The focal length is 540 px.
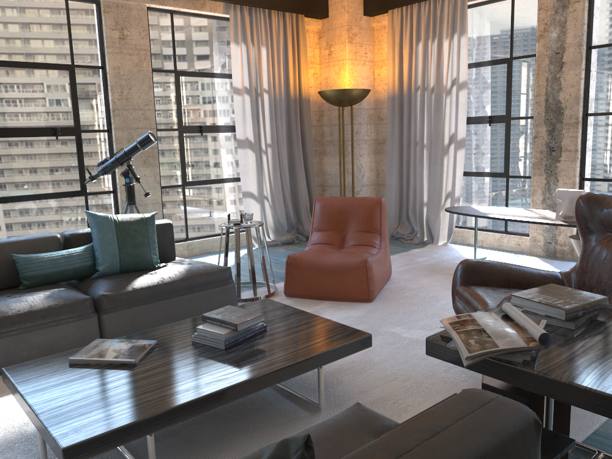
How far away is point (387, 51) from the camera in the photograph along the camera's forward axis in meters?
6.76

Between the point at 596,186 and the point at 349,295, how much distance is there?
2.84 metres

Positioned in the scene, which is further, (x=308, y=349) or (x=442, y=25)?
(x=442, y=25)

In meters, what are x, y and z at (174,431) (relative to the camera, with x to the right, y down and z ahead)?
(-0.59, 0.91, 2.45)

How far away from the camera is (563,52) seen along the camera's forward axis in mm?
5262

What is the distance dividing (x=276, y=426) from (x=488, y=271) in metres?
1.54

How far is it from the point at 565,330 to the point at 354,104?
464cm

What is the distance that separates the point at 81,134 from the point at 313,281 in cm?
284

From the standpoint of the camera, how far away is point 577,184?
5359 millimetres

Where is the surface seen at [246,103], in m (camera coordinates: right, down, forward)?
(-0.69, -1.48, 6.37)

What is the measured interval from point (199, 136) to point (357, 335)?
13.6ft

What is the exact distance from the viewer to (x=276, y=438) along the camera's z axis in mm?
2388

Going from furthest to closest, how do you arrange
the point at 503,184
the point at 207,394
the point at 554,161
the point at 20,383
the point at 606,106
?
the point at 503,184, the point at 554,161, the point at 606,106, the point at 20,383, the point at 207,394

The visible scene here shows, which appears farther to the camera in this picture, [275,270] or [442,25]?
[442,25]

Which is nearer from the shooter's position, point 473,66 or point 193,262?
point 193,262

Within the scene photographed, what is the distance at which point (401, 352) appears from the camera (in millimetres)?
3272

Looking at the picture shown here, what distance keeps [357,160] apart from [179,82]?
2.46 m

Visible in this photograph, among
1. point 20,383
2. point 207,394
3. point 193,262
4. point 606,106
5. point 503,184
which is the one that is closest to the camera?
point 207,394

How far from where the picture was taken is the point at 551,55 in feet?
17.6

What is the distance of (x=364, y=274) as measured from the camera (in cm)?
423

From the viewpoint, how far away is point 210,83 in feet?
20.5

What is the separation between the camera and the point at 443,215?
629 cm

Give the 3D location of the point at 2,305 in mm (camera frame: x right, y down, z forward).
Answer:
(-1801, 449, 3222)
